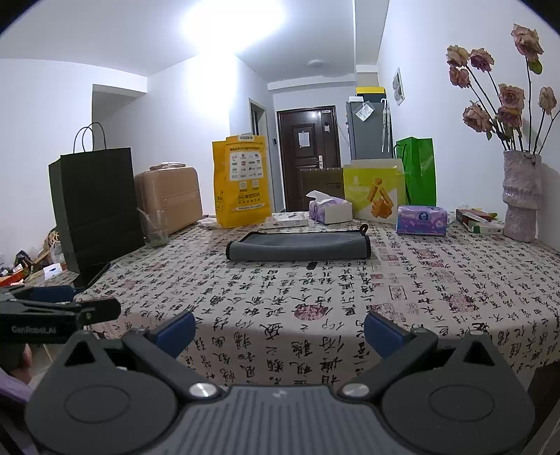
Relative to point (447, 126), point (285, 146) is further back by 3.9 m.
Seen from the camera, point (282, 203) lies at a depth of 5.2 m.
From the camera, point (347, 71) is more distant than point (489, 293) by 3.5 m.
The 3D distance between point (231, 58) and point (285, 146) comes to 2.4 m.
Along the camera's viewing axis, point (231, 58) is 2.9 m out.
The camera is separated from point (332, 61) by 3.4 m.
